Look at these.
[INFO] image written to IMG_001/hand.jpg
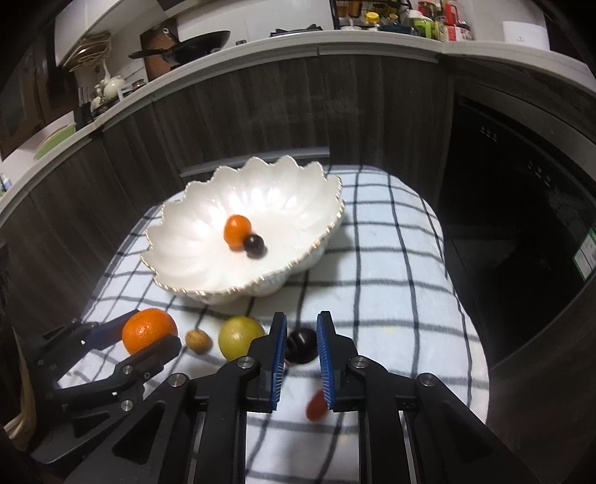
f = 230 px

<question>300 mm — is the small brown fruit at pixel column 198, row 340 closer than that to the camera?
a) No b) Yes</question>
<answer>b)</answer>
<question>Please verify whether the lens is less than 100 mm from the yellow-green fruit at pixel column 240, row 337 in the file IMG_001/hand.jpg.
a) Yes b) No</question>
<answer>b)</answer>
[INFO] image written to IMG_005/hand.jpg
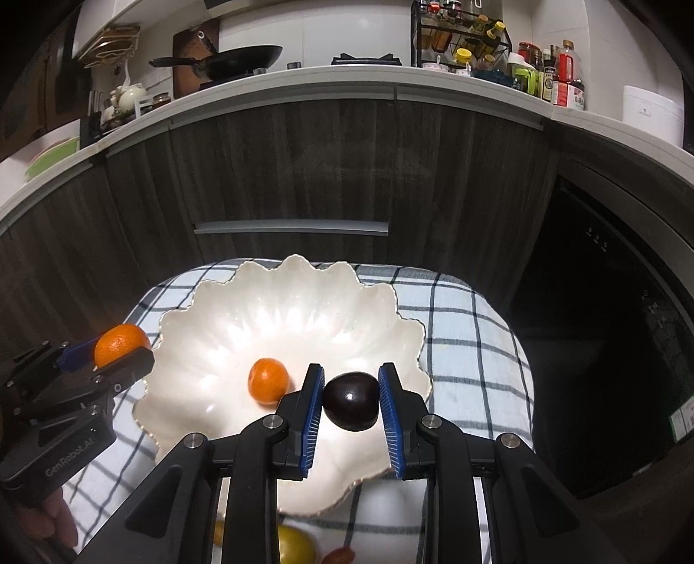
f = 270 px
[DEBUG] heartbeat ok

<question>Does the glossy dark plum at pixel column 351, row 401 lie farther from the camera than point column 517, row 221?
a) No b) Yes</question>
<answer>a)</answer>
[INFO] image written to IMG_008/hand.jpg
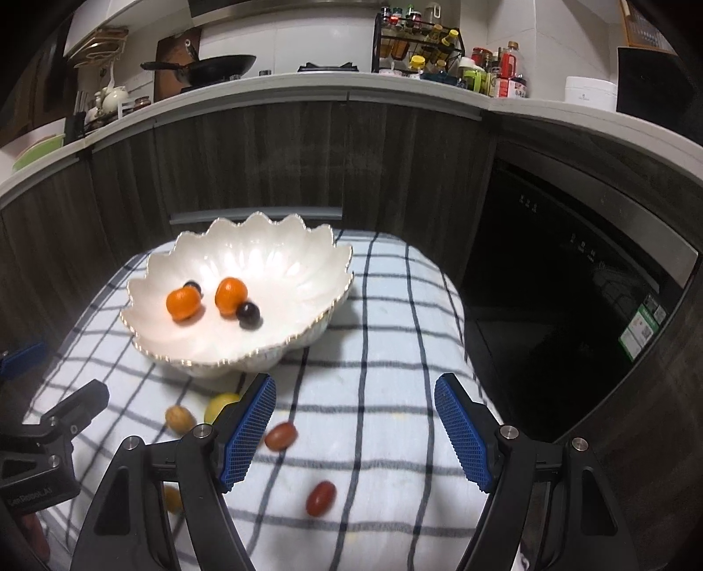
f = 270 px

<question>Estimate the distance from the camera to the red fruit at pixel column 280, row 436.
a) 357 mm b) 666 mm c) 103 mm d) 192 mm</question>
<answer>d)</answer>
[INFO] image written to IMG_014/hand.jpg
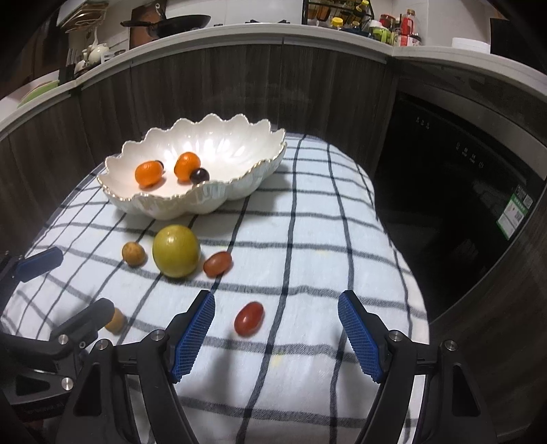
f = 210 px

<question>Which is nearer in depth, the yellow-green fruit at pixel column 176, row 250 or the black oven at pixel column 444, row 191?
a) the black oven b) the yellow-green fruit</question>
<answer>b)</answer>
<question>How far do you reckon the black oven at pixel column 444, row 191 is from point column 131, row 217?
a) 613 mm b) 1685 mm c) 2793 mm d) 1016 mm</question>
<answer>a)</answer>
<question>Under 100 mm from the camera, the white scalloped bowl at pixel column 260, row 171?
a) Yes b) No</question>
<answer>b)</answer>
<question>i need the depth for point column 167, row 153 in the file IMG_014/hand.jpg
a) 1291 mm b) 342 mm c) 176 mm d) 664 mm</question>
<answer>b)</answer>
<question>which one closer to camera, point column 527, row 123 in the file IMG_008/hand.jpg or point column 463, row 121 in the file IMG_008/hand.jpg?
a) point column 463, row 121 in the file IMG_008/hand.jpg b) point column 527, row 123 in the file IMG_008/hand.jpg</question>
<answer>b)</answer>
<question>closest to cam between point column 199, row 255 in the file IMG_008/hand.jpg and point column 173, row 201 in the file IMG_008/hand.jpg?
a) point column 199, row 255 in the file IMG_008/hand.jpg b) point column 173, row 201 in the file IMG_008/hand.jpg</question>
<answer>a)</answer>
